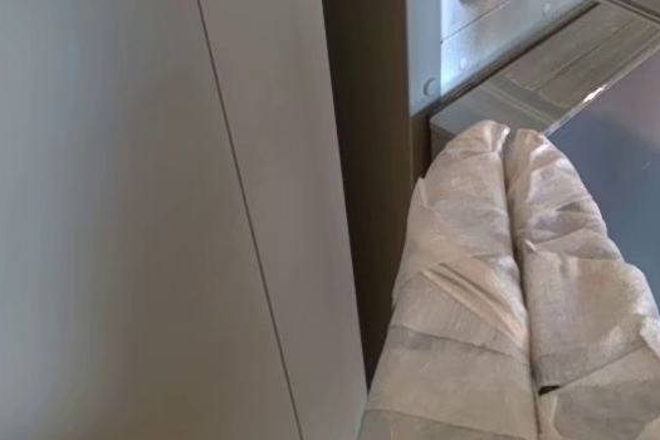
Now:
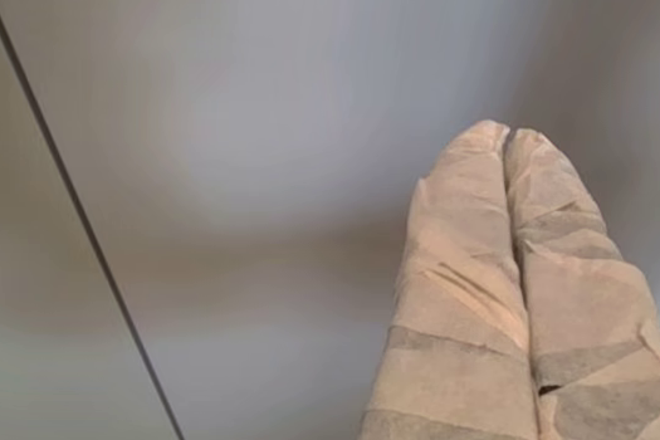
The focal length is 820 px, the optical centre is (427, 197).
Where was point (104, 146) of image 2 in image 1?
out of view
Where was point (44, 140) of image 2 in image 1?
out of view
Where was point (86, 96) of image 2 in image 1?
out of view
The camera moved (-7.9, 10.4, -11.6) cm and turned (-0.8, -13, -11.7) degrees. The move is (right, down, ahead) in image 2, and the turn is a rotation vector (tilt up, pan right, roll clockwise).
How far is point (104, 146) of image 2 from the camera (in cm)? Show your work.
Match in image 1: out of view, so can't triangulate
Depth ~ 48.1 cm
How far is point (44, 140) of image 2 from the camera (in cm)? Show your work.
Match in image 1: out of view, so can't triangulate
Depth ~ 46.7 cm
